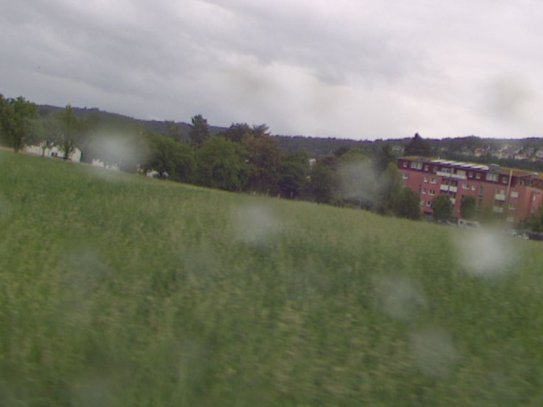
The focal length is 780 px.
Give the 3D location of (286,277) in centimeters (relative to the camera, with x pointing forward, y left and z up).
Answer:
(777, -16, -71)

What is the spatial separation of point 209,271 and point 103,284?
109 centimetres

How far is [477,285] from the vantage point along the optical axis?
9.16 metres

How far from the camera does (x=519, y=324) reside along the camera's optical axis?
287 inches

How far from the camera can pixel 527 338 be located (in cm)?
701

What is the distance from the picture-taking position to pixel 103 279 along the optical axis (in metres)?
7.31

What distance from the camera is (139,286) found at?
22.9 feet

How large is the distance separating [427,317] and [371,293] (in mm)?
1308

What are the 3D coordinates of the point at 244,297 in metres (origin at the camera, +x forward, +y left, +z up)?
(6.99, 0.23, -0.80)

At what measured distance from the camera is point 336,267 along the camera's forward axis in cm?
1023

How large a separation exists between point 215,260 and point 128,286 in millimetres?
1217

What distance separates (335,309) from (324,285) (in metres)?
1.67

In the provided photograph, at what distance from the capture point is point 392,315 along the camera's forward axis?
674 cm

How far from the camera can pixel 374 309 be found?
7343 mm

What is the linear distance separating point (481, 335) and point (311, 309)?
5.25 ft

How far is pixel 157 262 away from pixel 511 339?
3691 millimetres

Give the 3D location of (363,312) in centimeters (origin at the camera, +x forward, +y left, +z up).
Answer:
(734, -88, -99)

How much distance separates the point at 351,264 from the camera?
10.3 metres
